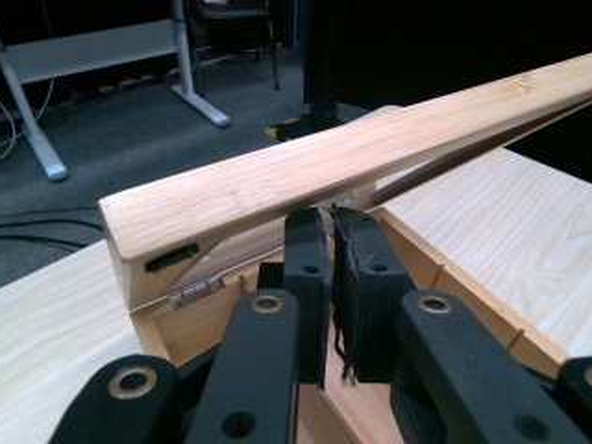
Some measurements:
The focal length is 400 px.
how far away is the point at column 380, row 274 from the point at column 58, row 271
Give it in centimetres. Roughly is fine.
40cm
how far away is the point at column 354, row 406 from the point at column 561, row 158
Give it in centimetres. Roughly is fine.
98cm
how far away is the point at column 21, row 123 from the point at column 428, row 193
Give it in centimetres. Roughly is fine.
208cm
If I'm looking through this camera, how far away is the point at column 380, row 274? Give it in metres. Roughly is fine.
0.08m
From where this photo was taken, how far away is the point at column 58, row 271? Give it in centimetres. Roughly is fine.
39cm
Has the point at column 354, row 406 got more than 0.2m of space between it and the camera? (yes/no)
yes
